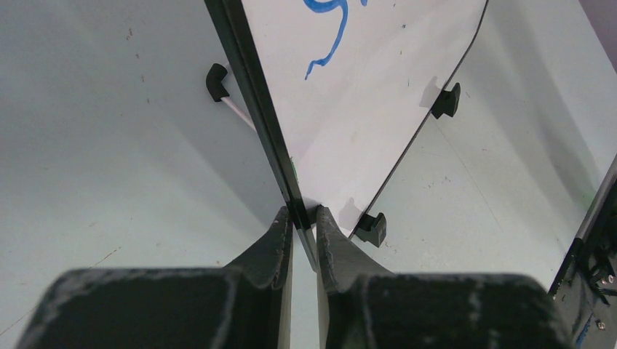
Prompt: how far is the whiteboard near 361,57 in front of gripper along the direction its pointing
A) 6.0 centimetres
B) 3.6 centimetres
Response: B

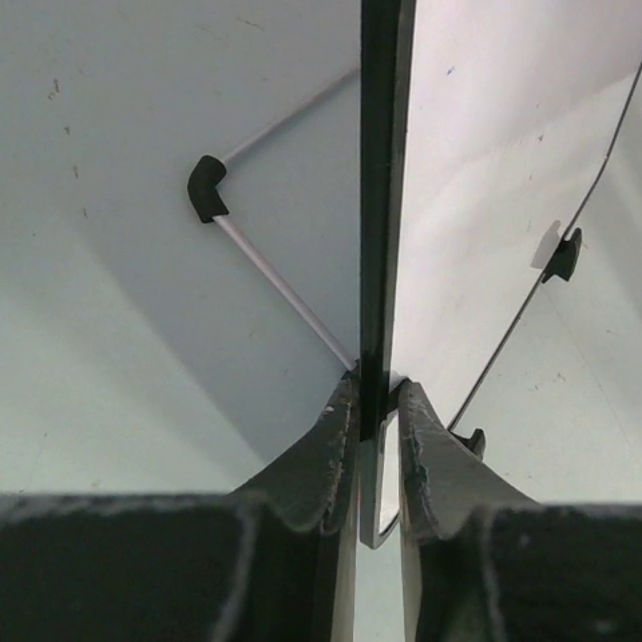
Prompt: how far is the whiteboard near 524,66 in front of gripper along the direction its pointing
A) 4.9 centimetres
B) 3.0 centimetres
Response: A

